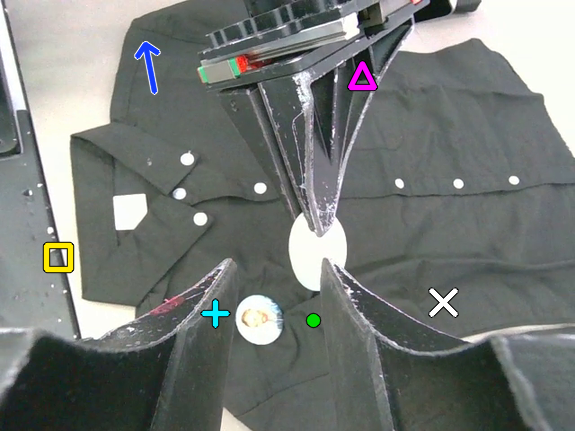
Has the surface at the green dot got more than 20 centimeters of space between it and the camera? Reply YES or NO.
YES.
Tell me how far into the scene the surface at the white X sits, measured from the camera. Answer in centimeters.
36.1 centimeters.
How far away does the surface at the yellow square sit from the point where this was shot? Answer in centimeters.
28.8 centimeters.
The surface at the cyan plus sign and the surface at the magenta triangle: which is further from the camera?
The surface at the magenta triangle.
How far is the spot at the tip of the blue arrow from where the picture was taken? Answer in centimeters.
38.2 centimeters.
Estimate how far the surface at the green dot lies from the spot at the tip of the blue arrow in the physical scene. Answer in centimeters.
33.9 centimeters.
